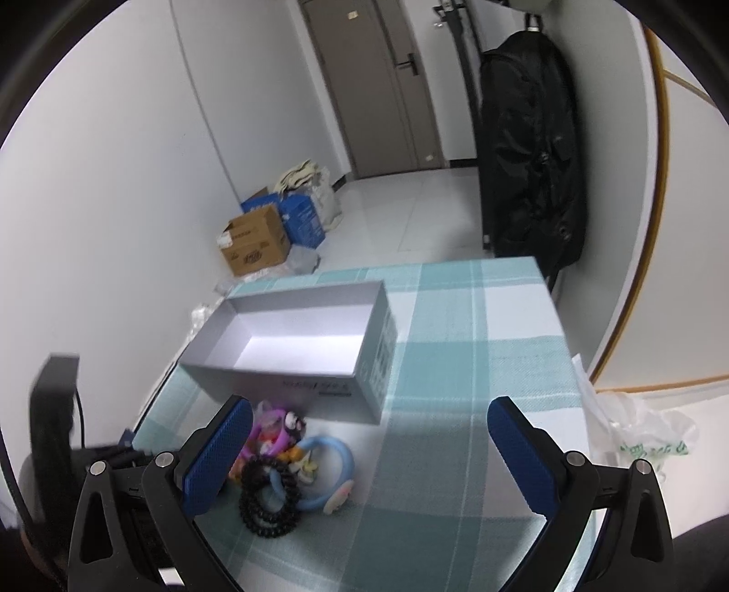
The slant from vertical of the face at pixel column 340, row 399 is 0°.
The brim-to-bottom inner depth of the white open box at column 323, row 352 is 6.0 centimetres.
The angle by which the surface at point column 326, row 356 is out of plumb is 89°.
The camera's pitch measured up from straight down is 55°.
